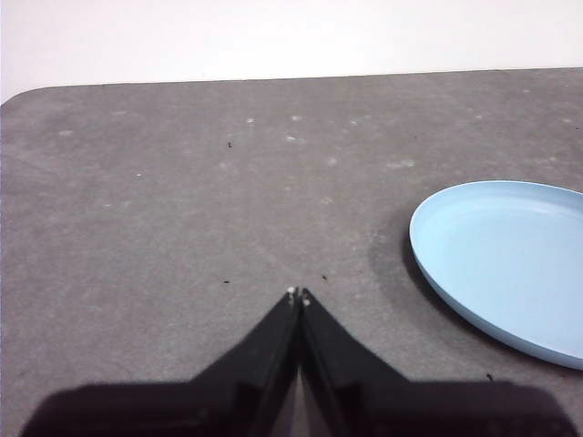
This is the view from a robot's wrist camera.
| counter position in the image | [201, 182] |
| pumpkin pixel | Not visible |
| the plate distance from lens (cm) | 31 |
